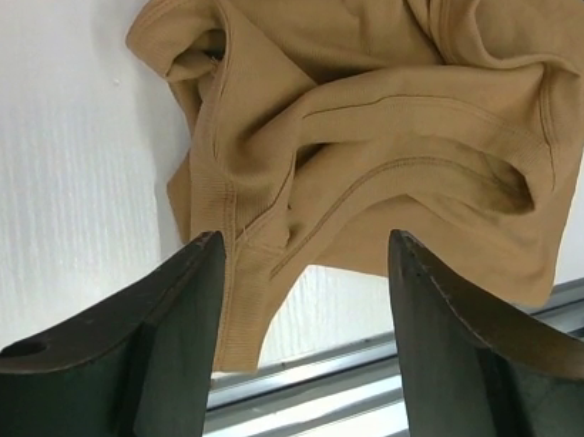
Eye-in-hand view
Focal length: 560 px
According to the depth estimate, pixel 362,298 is 0.35m from the camera.
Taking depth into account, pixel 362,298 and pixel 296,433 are 0.09m apart.
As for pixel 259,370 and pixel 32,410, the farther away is pixel 259,370.
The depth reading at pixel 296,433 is 0.35m.
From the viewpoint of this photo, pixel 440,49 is 0.31m away.
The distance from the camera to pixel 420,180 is 0.34m.
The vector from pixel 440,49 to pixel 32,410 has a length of 0.31m.
